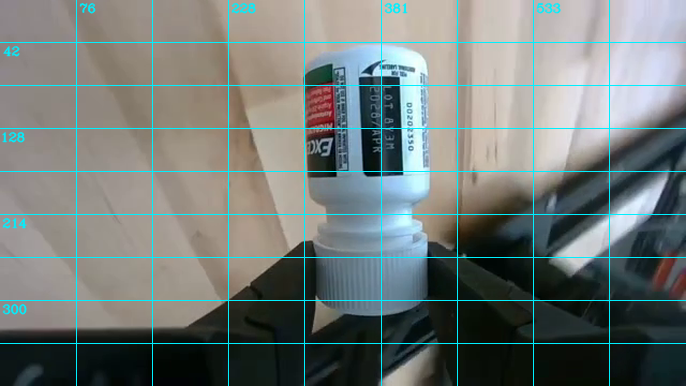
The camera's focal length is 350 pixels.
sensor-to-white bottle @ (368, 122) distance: 8.4 centimetres
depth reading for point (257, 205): 17.9 centimetres
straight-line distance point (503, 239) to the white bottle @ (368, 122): 23.2 centimetres
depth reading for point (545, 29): 23.4 centimetres
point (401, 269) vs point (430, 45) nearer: Point (401, 269)
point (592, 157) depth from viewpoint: 35.3 centimetres
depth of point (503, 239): 27.5 centimetres
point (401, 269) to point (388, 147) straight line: 3.1 centimetres
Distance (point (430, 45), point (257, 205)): 12.8 centimetres
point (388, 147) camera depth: 8.5 centimetres
